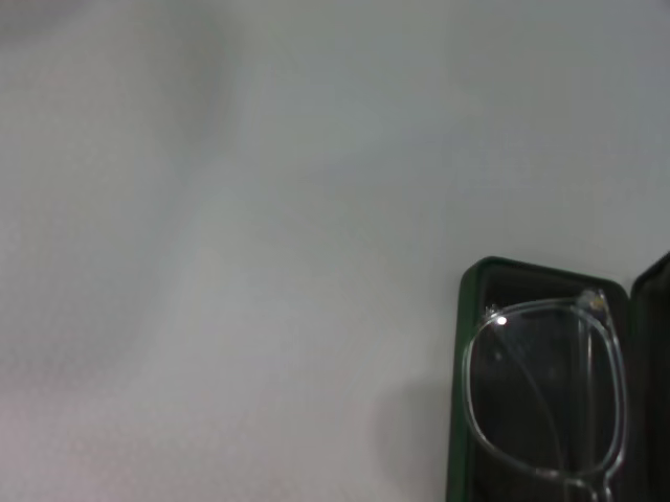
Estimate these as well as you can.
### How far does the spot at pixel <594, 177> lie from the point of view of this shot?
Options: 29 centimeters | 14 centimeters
29 centimeters

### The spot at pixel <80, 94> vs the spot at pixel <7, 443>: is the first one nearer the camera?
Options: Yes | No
No

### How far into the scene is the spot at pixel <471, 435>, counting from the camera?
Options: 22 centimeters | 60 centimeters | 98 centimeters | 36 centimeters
22 centimeters

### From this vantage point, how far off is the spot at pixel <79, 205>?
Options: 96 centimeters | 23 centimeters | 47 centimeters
23 centimeters

